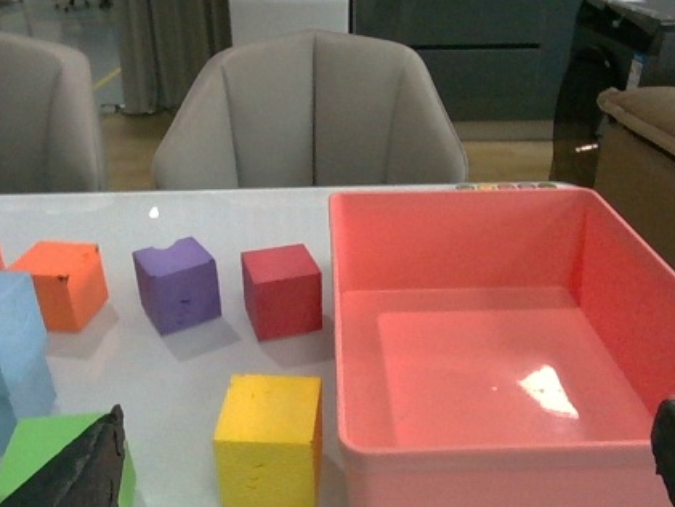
- So how far is the pink bin at (550, 369) from pixel (409, 138), in m? Digits only.
= 0.563
- please estimate depth for the pink bin at (550, 369)
I need it in m. Digits only.
= 0.527
- In this picture, how far from the camera is pixel (294, 178), in m? Digits only.
= 1.080
